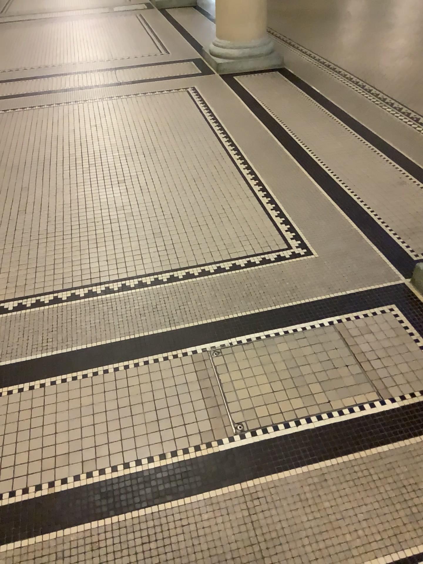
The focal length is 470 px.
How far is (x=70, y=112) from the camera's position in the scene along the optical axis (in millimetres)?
4266

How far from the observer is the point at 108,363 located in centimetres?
187

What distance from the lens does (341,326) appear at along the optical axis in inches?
77.7

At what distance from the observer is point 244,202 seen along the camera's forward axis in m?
2.83

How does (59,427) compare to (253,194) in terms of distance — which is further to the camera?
(253,194)

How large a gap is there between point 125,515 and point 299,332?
97 centimetres

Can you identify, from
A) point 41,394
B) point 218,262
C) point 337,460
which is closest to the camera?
point 337,460

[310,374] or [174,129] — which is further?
[174,129]

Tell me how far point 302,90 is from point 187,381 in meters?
3.61

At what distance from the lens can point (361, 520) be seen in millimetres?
1358

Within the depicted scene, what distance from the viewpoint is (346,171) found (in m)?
3.07

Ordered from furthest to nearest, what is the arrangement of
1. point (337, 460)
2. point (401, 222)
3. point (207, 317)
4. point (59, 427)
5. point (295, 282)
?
point (401, 222) → point (295, 282) → point (207, 317) → point (59, 427) → point (337, 460)

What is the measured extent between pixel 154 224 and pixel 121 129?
1.55 m

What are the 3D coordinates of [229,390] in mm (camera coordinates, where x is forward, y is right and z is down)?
(1748, 70, 427)

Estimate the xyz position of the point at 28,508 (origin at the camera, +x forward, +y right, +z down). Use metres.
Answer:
(1.42, -0.55, 0.71)

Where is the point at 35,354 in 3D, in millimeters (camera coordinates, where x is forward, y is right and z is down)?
(1926, -724, 325)

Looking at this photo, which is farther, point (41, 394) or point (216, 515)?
point (41, 394)

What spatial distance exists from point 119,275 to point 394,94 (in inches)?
129

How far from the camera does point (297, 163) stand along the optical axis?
3.21m

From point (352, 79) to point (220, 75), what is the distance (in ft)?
4.48

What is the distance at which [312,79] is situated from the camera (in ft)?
15.6

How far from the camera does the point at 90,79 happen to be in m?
4.89

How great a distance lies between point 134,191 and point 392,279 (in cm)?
166
